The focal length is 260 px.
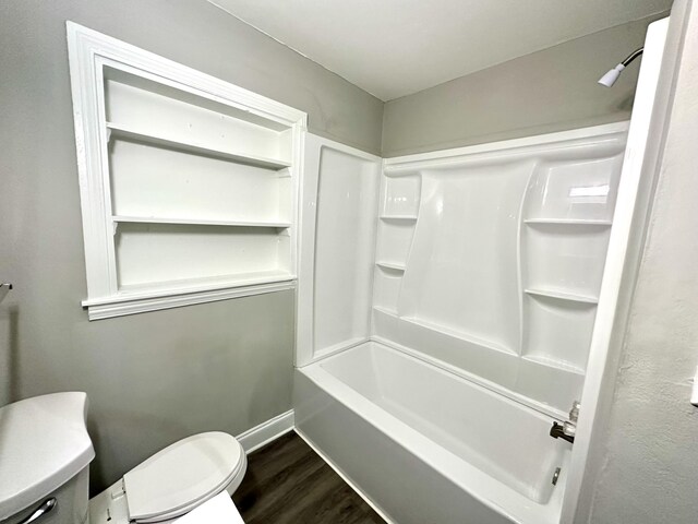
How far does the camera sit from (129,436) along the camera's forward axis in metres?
1.23

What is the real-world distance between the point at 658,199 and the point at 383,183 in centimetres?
176

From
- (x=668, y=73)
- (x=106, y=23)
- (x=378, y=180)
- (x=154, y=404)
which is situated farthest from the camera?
(x=378, y=180)

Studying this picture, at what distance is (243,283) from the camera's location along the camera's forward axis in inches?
57.9

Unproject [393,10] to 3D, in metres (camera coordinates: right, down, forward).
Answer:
(0.20, -1.15, 1.20)

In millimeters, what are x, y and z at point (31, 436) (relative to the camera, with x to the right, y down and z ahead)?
(-881, 482, 728)

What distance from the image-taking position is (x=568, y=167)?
1.38m

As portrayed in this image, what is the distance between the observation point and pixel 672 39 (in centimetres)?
50

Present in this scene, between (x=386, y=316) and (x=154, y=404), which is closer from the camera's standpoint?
(x=154, y=404)

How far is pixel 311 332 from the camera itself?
1.84 m

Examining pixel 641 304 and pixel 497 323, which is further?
pixel 497 323

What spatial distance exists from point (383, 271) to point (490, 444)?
1330 millimetres

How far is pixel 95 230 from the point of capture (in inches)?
40.8

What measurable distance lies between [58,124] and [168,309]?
0.80m

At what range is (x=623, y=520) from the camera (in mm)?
567

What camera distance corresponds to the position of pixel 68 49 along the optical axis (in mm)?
925

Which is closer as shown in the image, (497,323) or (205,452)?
(205,452)

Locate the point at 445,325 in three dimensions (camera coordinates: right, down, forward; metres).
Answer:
(0.69, 0.46, 1.89)

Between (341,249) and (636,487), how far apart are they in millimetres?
1683

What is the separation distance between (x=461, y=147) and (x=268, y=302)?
158cm

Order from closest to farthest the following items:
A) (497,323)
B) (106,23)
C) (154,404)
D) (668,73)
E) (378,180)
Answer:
1. (668,73)
2. (106,23)
3. (154,404)
4. (497,323)
5. (378,180)

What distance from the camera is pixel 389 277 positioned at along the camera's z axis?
219 cm

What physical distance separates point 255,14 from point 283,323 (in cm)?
166
